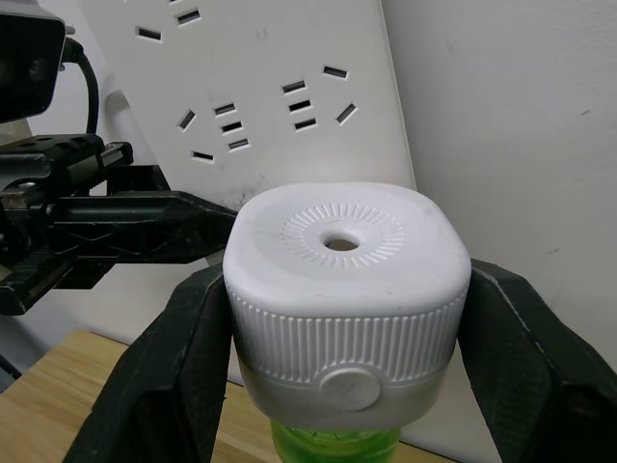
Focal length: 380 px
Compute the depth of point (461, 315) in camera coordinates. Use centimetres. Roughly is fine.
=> 9
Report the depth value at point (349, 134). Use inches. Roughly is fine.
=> 5
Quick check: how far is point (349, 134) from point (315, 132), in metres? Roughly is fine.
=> 0.01
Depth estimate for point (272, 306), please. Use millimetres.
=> 74
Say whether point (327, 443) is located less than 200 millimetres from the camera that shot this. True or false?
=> True
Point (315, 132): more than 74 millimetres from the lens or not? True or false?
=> True
